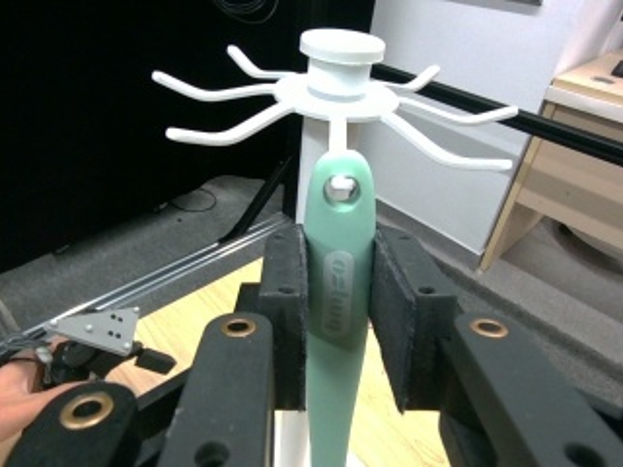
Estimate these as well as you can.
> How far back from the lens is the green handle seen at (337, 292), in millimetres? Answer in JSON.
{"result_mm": 108}
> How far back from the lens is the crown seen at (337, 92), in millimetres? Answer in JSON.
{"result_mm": 125}
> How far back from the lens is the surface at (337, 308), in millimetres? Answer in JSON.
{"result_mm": 111}
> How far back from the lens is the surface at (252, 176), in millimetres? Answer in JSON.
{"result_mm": 1912}
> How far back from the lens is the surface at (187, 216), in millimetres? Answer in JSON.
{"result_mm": 1807}
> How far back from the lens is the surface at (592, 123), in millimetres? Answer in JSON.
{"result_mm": 1176}
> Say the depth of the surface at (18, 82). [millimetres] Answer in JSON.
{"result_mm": 1058}
